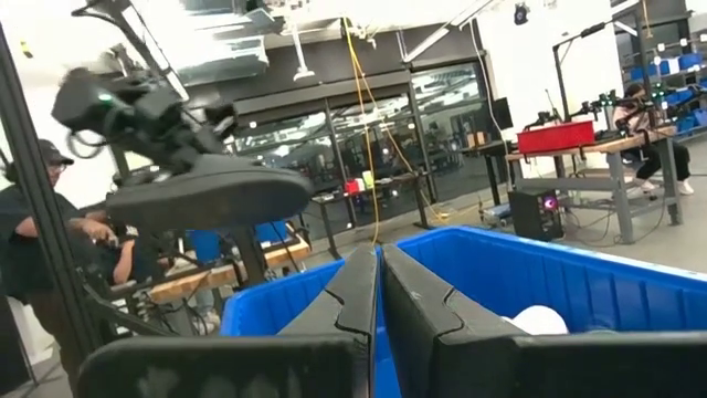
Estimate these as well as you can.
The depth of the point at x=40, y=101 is 3.41 metres.
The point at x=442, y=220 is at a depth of 4.82 metres.
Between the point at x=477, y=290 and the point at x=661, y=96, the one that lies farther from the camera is the point at x=661, y=96.
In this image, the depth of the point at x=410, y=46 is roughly 4.96 metres.
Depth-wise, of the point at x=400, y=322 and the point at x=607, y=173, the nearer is the point at x=400, y=322.
